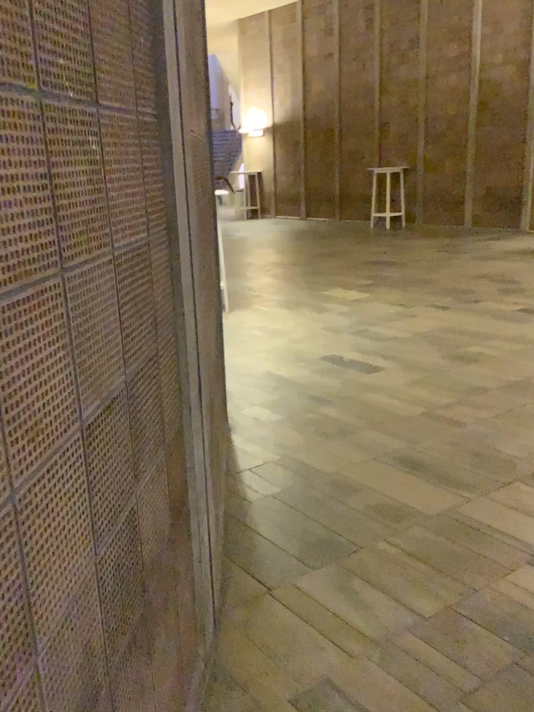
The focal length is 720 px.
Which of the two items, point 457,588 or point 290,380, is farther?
point 290,380

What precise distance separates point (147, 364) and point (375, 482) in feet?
6.67

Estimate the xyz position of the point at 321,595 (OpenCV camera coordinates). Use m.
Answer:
(0.19, 0.84, 2.51)

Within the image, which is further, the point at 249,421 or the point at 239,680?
the point at 249,421

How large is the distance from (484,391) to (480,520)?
1709 millimetres

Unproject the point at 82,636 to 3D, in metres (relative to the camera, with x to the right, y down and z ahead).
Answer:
(-0.30, 0.46, 1.17)

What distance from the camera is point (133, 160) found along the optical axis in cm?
147

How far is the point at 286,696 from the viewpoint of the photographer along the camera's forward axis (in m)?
2.03

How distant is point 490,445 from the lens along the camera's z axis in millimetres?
3746

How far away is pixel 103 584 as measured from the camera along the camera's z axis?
128cm

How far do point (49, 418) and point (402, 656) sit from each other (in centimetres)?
158

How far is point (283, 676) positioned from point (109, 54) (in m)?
1.73

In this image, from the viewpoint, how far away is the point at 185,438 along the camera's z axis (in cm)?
193

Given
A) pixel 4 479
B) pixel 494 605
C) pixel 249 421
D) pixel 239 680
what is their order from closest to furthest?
pixel 4 479 → pixel 239 680 → pixel 494 605 → pixel 249 421

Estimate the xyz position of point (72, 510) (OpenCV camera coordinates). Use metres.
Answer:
(-0.31, 0.25, 1.14)

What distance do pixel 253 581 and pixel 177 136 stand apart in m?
1.60

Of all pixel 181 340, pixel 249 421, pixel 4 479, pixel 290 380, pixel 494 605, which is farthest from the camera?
pixel 290 380

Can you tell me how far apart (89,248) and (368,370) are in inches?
153

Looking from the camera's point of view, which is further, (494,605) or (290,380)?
(290,380)

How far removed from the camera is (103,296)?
1308 mm

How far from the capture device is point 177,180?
1.76 meters

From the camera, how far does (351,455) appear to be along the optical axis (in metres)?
3.67

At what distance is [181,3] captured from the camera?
1803 millimetres
